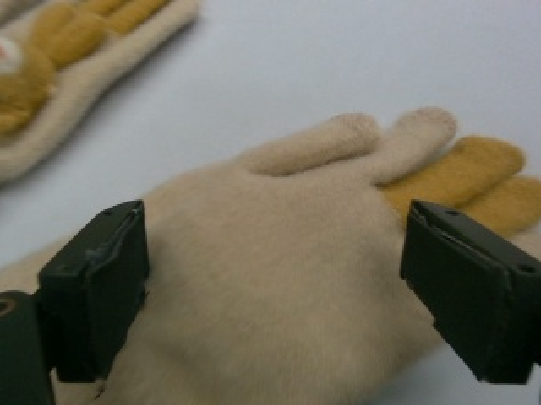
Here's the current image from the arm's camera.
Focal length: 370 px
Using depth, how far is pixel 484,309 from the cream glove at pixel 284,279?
46 millimeters

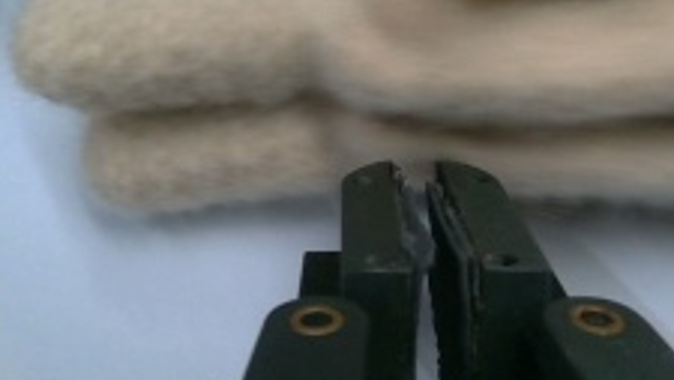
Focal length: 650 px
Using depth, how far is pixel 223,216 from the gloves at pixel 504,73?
65 millimeters

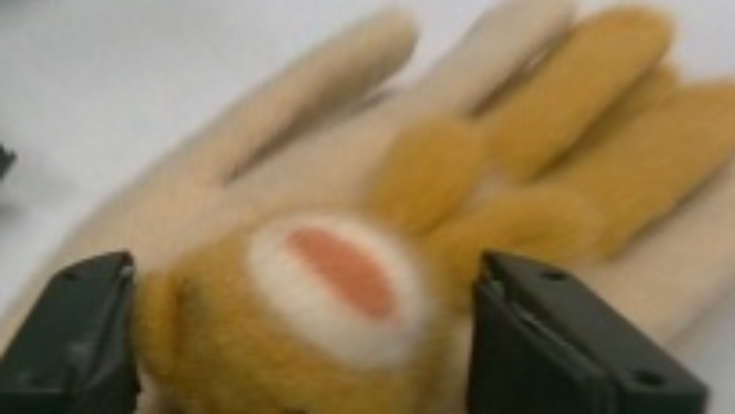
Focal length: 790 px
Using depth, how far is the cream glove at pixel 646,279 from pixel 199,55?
138 millimeters

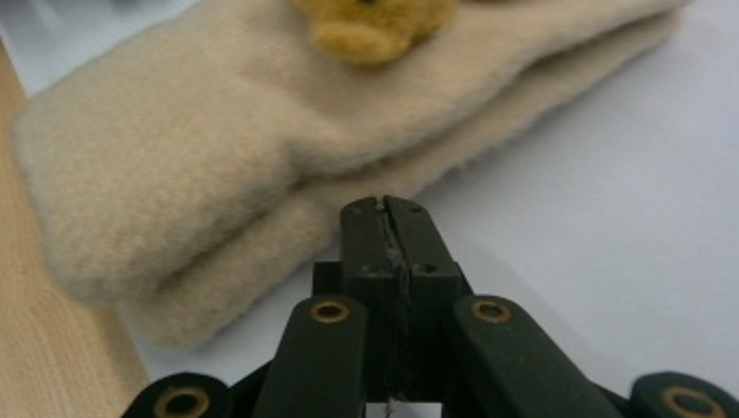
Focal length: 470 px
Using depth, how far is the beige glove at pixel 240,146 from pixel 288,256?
30 millimeters

